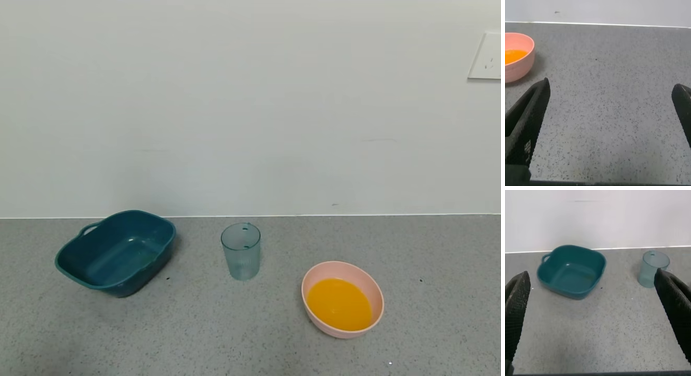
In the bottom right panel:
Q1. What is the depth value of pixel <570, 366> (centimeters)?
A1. Around 43.4 cm.

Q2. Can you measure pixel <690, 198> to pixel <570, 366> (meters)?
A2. They're about 0.699 m apart.

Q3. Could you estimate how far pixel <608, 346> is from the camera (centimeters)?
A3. About 47.6 cm.

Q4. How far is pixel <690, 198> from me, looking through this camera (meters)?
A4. It's about 0.643 m away.

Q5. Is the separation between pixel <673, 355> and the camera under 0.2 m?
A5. no

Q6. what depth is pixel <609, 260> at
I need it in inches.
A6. Around 28.1 in.

